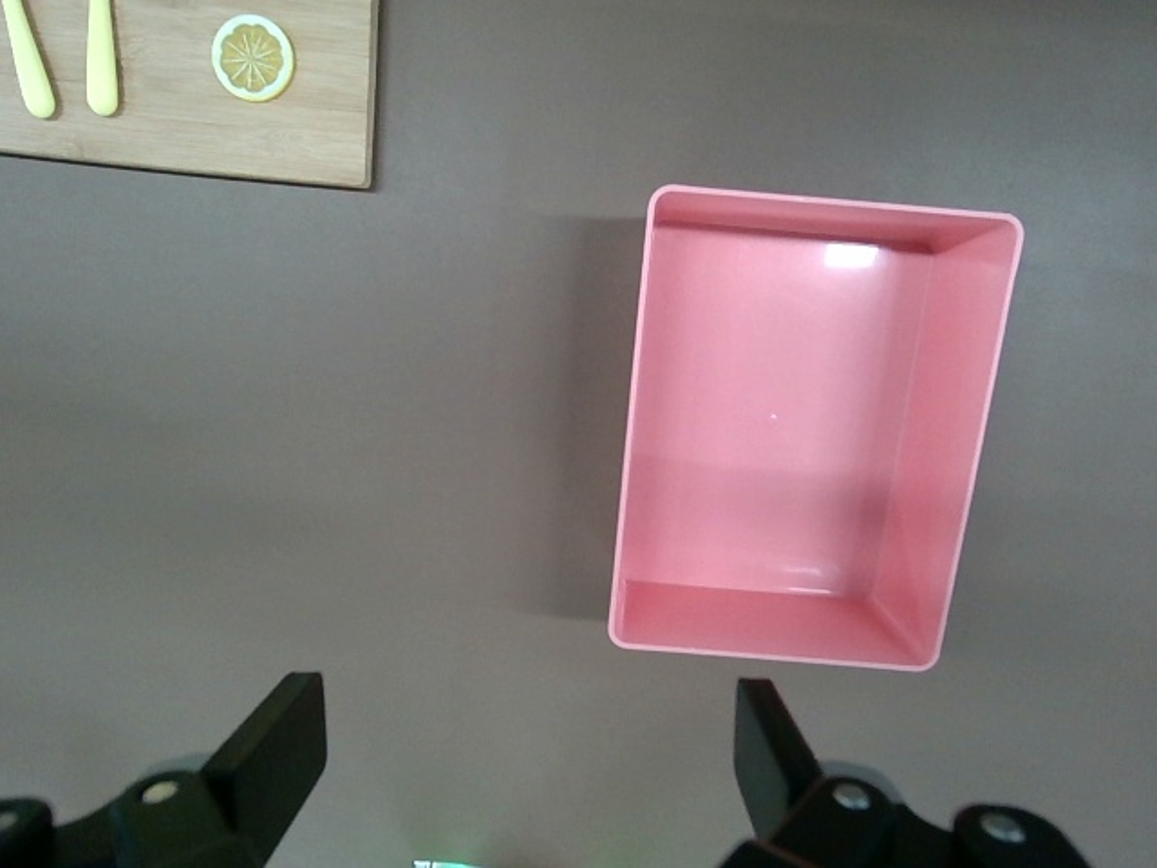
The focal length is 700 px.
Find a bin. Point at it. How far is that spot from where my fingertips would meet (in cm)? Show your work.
Where the fingertips would meet: at (536, 691), depth ≈ 16.4 cm
Bin: at (957, 452), depth ≈ 49.9 cm
Ahead = object depth - fingertip depth = 49.9 - 16.4 = 33.5 cm
Right of the fingertips ≈ 28.0 cm
Down from the fingertips ≈ -4.8 cm
Distance = sqrt(ahead^2 + right^2 + down^2) = sqrt(33.5^2 + 28.0^2 + (-4.8)^2) = 43.9 cm
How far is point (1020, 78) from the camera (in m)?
0.517
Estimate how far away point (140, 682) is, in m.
0.634
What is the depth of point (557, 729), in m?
0.634
